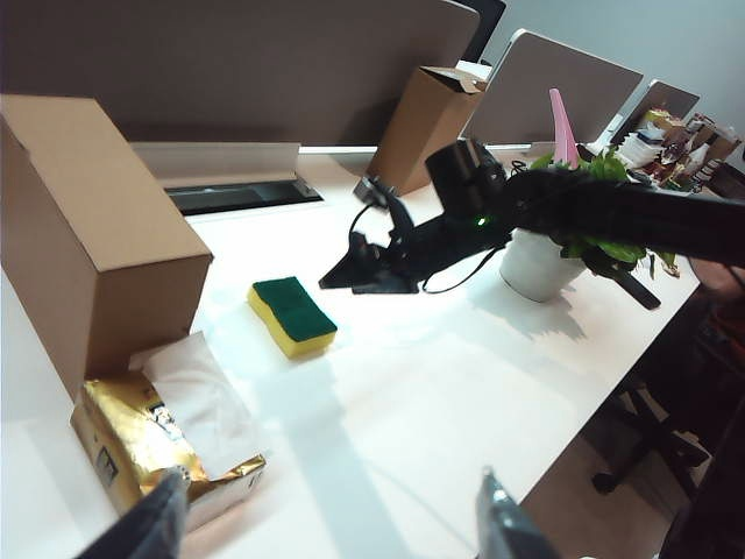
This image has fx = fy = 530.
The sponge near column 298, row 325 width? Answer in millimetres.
70 millimetres
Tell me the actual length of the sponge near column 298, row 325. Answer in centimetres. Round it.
11 centimetres
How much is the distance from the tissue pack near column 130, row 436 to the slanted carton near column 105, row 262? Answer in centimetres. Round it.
14 centimetres
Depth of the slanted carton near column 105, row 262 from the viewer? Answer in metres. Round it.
0.38 metres
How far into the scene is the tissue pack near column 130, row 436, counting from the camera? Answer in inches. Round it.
16 inches
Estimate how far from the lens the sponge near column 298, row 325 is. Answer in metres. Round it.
0.64 metres
